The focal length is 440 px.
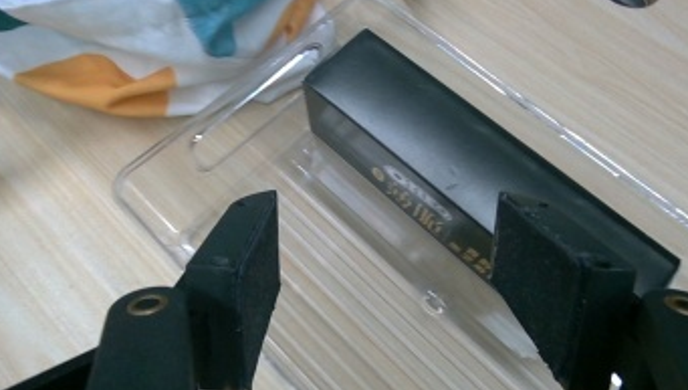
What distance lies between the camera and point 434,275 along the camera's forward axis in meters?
0.240

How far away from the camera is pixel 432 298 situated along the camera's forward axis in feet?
0.772

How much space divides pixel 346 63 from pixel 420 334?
0.145 meters

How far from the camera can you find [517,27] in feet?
1.032

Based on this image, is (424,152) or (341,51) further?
(341,51)

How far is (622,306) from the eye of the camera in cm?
7.0

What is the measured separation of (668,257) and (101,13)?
27.2 cm

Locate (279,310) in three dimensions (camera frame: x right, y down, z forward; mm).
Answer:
(-34, 61, 232)

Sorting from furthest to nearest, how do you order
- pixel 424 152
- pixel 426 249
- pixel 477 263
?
1. pixel 426 249
2. pixel 477 263
3. pixel 424 152

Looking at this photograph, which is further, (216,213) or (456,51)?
(456,51)

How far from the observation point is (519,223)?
89 mm

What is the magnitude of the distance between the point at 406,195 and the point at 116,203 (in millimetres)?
168

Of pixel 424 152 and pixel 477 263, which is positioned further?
pixel 477 263

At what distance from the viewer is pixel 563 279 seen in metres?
0.075

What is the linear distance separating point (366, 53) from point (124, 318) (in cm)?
19.0

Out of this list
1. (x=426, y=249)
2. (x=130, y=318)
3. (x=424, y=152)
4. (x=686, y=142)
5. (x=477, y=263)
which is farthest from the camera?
(x=686, y=142)

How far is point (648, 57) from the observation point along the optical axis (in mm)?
306

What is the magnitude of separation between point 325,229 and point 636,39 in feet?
0.870

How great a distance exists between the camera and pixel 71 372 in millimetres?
63

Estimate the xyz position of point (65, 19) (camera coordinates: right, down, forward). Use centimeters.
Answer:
(-13.2, -8.3, 20.7)

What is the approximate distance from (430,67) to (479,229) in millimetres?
145

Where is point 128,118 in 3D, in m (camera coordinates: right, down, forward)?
(-0.137, -0.049, 0.278)

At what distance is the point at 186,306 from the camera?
0.067m
